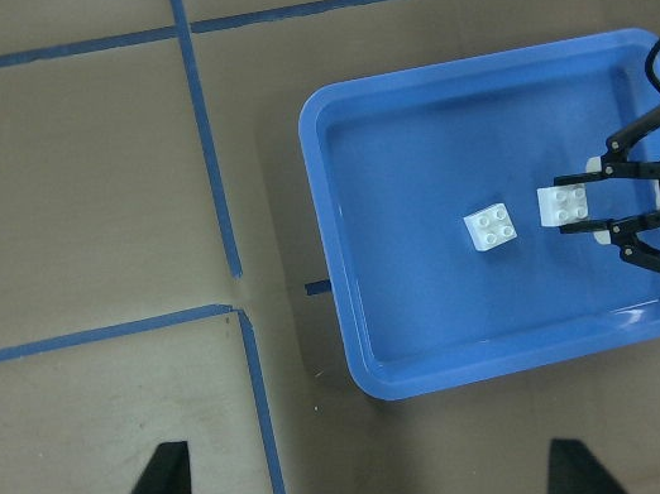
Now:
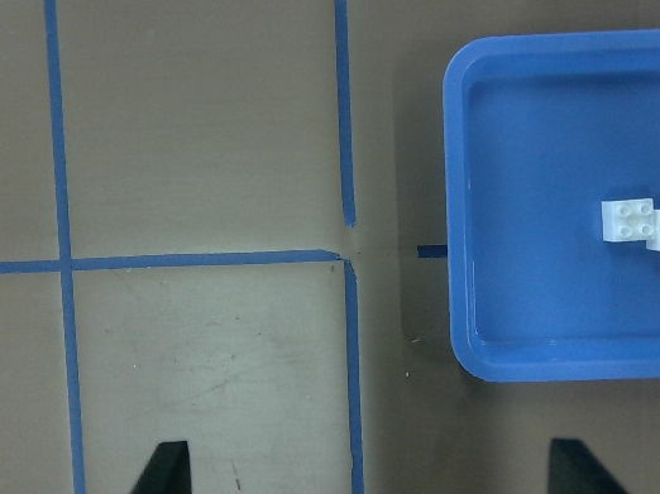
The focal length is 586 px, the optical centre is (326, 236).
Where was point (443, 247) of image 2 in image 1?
[327, 281]
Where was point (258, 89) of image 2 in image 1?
[125, 160]
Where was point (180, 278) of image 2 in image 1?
[75, 358]
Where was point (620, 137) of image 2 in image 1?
[466, 154]
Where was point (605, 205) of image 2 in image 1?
[466, 220]
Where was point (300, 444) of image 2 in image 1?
out of view
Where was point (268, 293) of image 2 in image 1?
[167, 356]
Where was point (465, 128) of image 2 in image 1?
[328, 167]
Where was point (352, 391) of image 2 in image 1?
[265, 435]
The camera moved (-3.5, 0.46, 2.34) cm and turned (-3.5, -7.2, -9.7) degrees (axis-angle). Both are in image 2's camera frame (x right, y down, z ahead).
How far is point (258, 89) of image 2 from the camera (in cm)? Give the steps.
In image 1: (125, 160)
Lens distortion: small
Without the rotation = (125, 160) rotated by (3.5, 7.2, 9.7) degrees = (220, 100)
Parallax in x = 220 − 258 = -38 px
Pixels from centre = 220 − 326 = -106 px
Depth = (focal length × move right − pixels from centre × move ahead) / parallax = (586 × (-3.5) − (-106) × 2.34) / (-38) = (-2051 − (-248.04)) / (-38) = -1802.96 / (-38) = 47.4 cm
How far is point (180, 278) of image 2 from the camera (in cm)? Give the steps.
In image 1: (75, 358)
Lens distortion: small
Without the rotation = (75, 358) rotated by (3.5, 7.2, 9.7) degrees = (147, 281)
Parallax in x = 147 − 180 = -33 px
Pixels from centre = 147 − 326 = -179 px
Depth = (focal length × move right − pixels from centre × move ahead) / parallax = (586 × (-3.5) − (-179) × 2.34) / (-33) = (-2051 − (-418.86)) / (-33) = -1632.14 / (-33) = 49.5 cm
